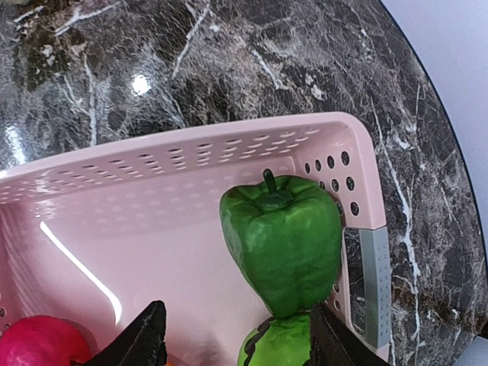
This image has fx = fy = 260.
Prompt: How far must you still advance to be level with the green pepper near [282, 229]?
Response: 4.7 cm

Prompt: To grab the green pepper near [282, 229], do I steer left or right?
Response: right

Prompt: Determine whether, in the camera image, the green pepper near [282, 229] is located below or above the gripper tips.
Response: above

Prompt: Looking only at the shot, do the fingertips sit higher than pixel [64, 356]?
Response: yes

